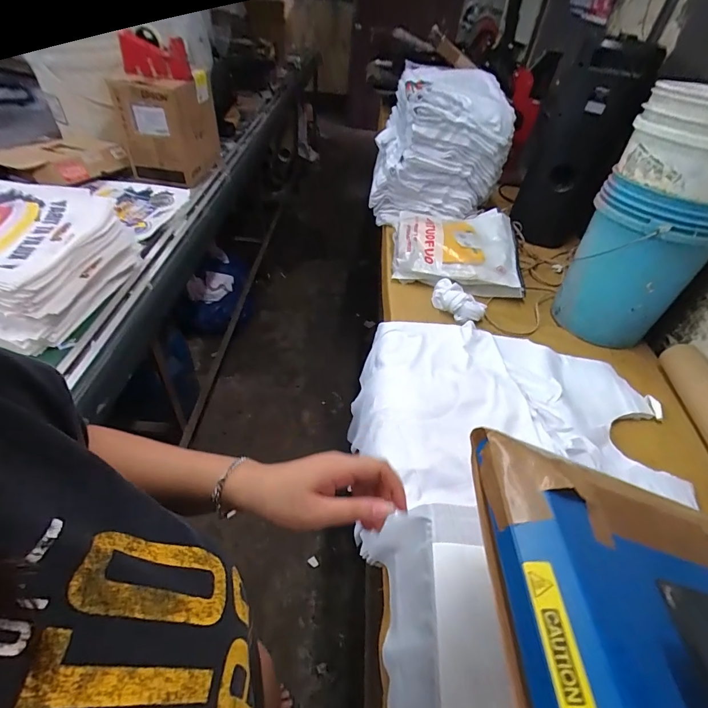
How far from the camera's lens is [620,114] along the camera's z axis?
3.956ft

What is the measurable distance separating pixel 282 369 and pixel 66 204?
108.6 centimetres

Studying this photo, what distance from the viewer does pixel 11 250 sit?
74.8cm

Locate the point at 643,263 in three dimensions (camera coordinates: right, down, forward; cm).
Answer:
(68.5, -21.4, 90.6)

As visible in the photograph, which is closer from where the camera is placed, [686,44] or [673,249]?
[673,249]

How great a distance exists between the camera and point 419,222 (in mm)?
1304

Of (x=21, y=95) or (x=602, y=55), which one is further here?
(x=21, y=95)

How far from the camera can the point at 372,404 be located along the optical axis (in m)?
0.850

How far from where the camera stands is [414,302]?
1.228 metres

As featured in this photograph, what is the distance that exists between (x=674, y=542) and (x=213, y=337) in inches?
70.22

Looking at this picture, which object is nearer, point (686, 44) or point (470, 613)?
point (470, 613)

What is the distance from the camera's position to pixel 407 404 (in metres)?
0.802

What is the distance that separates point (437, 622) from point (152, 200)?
1.238m

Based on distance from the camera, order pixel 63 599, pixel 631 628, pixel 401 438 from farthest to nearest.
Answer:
pixel 401 438, pixel 631 628, pixel 63 599

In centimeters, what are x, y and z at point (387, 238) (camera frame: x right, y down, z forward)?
(12.5, -43.2, 143.2)

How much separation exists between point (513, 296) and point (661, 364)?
0.424 meters

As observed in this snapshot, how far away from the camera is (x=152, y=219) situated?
1071mm

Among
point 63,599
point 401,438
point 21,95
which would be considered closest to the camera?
point 63,599

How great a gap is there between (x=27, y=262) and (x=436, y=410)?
861mm

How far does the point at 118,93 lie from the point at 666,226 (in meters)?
1.368

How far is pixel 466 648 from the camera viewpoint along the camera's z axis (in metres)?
0.425

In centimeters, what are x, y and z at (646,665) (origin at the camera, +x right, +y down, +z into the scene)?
(20.3, 21.6, 26.6)

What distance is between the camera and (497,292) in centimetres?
120.8
